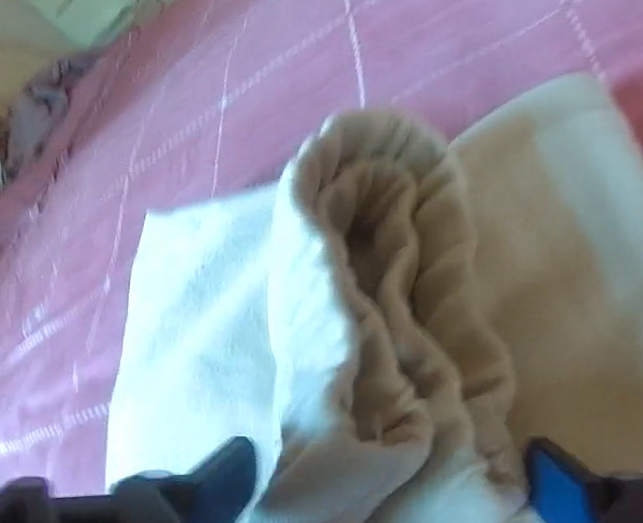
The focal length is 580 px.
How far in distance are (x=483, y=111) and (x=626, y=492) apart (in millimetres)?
263

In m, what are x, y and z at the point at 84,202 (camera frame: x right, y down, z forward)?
(-0.311, -0.081, 0.720)

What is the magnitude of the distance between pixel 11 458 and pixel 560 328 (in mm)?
542

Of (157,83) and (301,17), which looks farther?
(157,83)

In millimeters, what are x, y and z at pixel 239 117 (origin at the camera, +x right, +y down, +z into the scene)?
(-77, -132, 525)

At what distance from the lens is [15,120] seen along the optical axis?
1.253 m

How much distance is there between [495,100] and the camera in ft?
1.017

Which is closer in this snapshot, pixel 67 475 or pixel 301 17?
pixel 67 475

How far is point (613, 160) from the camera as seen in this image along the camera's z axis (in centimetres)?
19.7

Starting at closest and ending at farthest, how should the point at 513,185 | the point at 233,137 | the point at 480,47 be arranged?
the point at 513,185, the point at 480,47, the point at 233,137

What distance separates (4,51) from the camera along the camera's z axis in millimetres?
1514

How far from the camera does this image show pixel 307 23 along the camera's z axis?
544mm

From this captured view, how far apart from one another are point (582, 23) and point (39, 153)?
1164mm

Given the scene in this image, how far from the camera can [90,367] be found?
0.466 metres

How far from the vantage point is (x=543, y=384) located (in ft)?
0.544

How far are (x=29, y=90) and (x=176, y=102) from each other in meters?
0.832

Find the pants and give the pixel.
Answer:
[202, 328]

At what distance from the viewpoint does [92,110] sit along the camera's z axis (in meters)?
1.164
